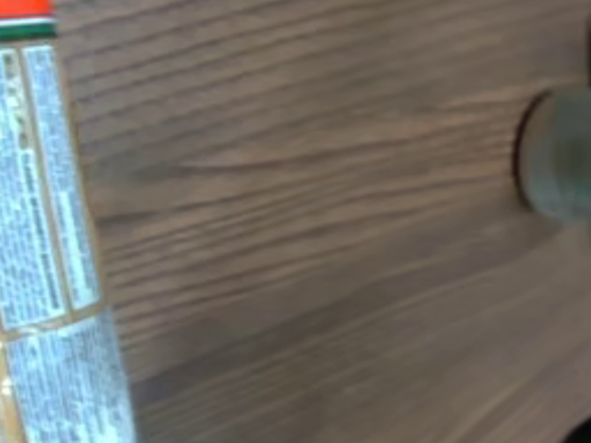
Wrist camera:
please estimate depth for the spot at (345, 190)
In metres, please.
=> 0.32
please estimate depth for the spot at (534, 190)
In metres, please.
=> 0.39
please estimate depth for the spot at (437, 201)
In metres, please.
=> 0.36
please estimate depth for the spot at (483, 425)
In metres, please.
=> 0.41
